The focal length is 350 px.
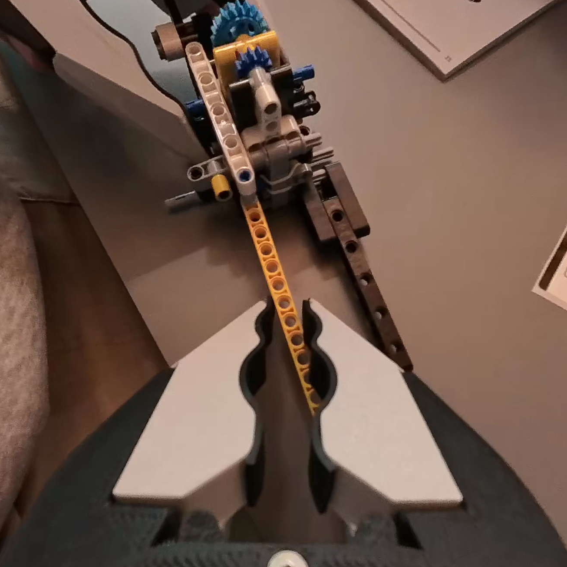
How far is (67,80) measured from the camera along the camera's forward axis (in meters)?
0.144

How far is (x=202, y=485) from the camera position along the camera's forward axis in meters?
0.061

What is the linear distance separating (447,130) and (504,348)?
11.9 cm

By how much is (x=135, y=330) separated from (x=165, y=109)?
0.096 m

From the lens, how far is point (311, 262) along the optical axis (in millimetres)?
172

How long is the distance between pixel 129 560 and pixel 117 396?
0.404 ft

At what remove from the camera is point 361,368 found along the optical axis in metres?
0.092

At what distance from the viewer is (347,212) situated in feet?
0.547

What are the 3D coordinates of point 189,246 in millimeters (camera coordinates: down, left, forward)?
(-16, 46, 176)

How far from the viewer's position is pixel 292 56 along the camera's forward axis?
0.219 metres

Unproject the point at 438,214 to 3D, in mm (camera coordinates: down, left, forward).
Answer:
(-33, -78, 181)

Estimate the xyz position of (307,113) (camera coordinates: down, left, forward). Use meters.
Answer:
(-0.070, -0.010, 0.161)

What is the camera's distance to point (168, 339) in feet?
0.521

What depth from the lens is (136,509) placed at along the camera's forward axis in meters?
0.057

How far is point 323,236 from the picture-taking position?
16.3 cm

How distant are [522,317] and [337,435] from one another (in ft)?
0.442
